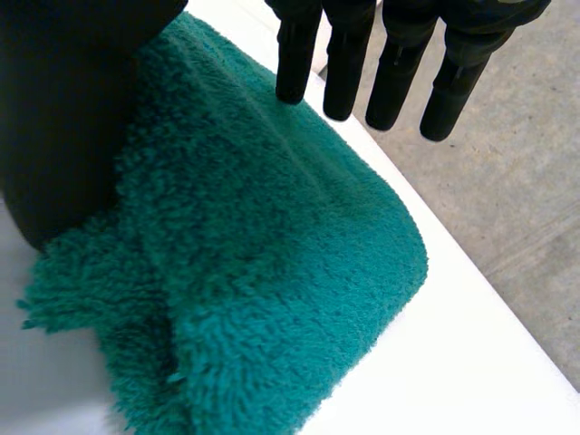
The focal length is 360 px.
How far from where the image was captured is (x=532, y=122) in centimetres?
56.5

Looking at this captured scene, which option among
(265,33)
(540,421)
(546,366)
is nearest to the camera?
(540,421)

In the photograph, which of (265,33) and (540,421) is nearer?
(540,421)

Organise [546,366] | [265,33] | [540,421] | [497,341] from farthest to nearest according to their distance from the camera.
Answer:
[265,33] > [546,366] > [497,341] > [540,421]

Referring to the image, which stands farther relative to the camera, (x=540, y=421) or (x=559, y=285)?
(x=559, y=285)

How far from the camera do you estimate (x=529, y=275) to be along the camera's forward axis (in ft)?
1.768

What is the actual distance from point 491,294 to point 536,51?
40.1 cm

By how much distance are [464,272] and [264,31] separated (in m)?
0.529

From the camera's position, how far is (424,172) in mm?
666

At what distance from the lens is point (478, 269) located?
0.585 meters

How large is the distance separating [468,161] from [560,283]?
23.3 centimetres

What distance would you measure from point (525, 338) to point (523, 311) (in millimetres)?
76

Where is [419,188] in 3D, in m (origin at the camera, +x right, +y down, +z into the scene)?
(0.247, -0.050, 0.667)

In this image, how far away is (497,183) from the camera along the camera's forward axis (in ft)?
1.917

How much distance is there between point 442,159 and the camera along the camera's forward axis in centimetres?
64.7

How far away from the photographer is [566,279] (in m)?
0.511

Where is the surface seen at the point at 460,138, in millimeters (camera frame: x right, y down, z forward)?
(310, -136, 632)

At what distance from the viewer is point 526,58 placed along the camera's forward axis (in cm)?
58.4

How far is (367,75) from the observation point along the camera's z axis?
775mm

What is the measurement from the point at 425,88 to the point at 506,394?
1.881 ft

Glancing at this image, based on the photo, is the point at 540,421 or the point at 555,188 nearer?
the point at 540,421

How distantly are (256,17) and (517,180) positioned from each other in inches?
21.06

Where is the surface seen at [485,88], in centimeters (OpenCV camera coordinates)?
(34.6, -22.0, 61.8)
